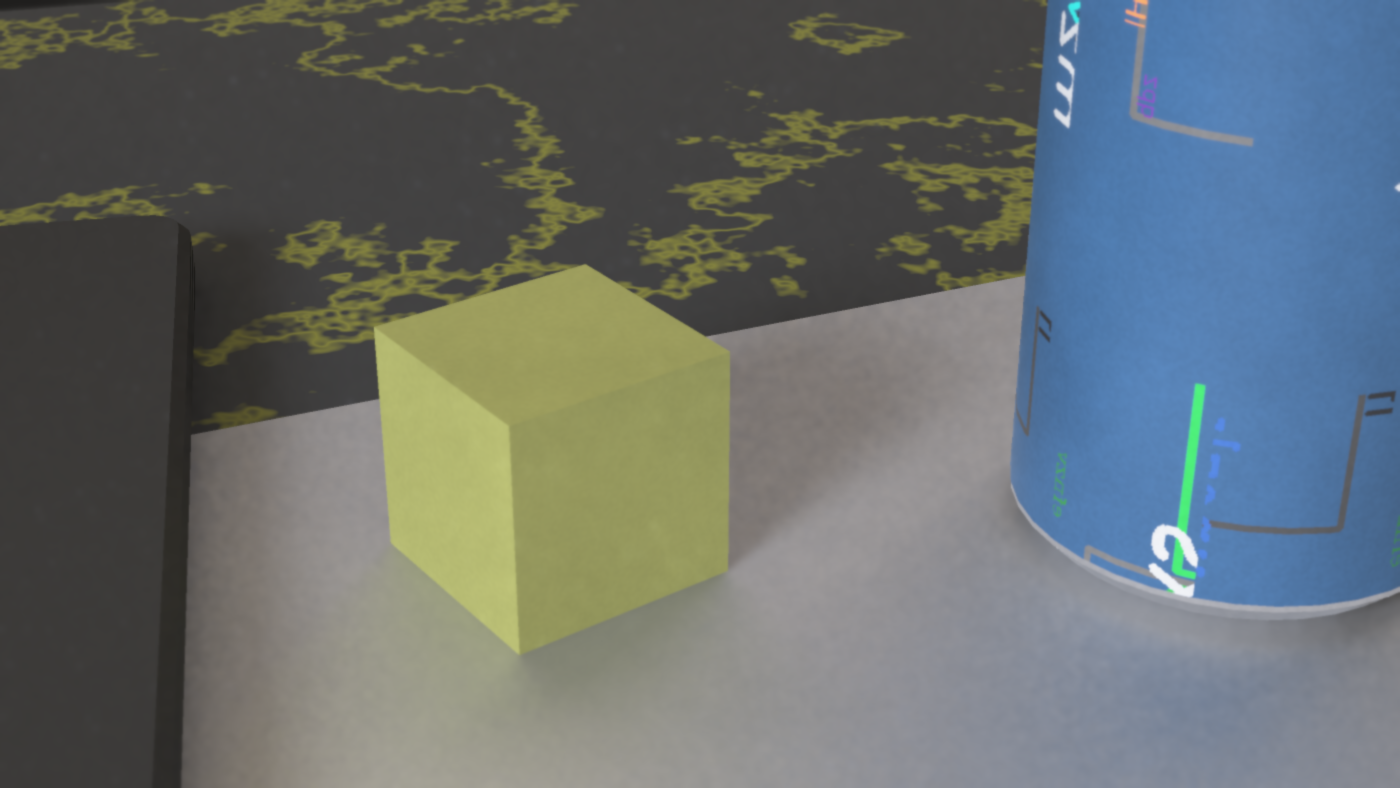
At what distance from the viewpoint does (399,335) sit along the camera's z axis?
29.6cm

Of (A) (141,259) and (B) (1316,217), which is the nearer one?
(B) (1316,217)

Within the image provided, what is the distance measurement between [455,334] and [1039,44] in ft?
0.859

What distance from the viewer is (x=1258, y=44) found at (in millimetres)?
257

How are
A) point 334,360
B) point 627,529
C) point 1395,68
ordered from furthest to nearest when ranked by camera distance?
1. point 334,360
2. point 627,529
3. point 1395,68

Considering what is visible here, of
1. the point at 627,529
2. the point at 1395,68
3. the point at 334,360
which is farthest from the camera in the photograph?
the point at 334,360

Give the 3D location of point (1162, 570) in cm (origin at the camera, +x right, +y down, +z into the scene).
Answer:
(6.4, 2.4, 29.4)

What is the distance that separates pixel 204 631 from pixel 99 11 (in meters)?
0.289

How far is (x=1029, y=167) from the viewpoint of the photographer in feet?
1.469

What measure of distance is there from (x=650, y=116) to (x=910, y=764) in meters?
0.235

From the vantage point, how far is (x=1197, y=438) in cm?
28.3

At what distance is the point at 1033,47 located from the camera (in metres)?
0.516

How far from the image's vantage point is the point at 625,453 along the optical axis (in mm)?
288

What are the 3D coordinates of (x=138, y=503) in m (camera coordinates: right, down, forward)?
(-0.080, 0.016, 0.302)

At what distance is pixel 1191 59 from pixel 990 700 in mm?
87

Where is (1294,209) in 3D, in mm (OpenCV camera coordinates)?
(74, -23, 265)

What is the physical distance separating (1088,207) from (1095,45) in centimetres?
2.2

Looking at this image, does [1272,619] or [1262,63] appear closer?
[1262,63]

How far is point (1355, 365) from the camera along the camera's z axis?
0.275 m

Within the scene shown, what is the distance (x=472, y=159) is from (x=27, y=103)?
10.9 centimetres

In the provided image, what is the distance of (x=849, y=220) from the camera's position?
0.423 metres

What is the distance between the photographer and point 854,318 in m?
0.383
